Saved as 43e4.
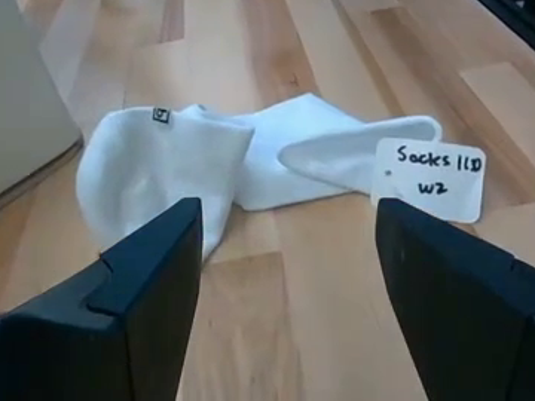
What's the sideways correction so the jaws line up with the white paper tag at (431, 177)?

2.9 in right

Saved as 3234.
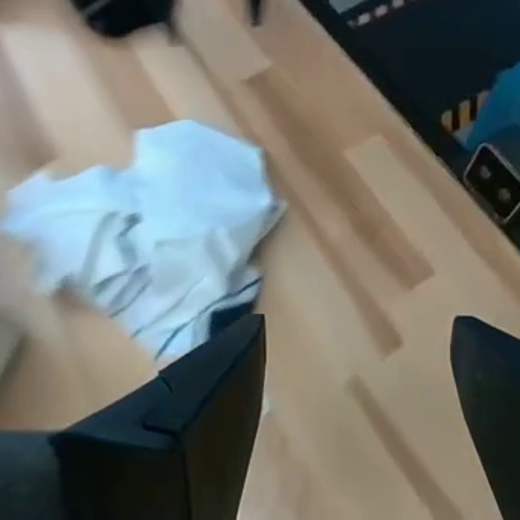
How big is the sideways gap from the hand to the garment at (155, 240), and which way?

4.2 in left

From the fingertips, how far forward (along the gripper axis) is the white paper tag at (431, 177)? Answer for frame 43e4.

4.1 in

